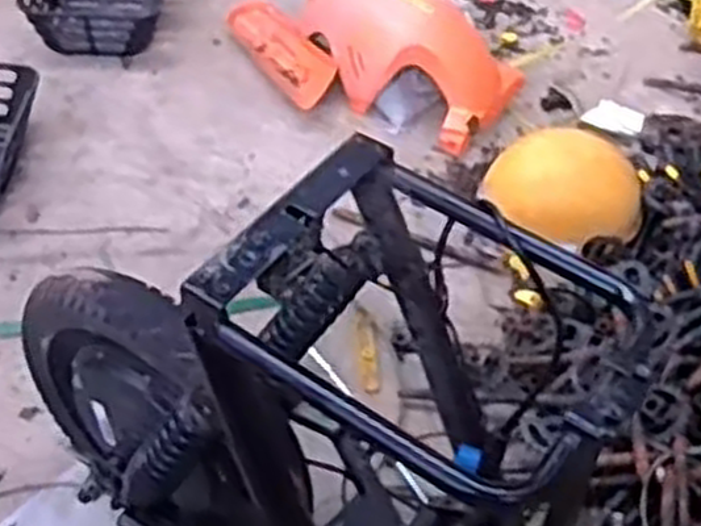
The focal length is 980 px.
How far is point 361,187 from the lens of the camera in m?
0.781

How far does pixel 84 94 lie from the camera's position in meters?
1.866

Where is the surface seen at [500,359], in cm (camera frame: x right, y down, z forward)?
(22.0, 14.5, 148.4)

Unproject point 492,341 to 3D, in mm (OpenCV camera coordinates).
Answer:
(219, 124, 1558)

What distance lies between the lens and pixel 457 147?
1840mm

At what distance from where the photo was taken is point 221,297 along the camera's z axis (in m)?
0.653

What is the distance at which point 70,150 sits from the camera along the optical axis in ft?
5.733

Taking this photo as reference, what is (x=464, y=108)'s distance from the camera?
1843mm

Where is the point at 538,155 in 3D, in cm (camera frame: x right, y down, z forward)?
(31.3, -18.0, 169.3)

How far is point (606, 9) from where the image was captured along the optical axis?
2277mm

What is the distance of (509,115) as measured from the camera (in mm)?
1983

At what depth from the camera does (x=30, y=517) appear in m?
1.240
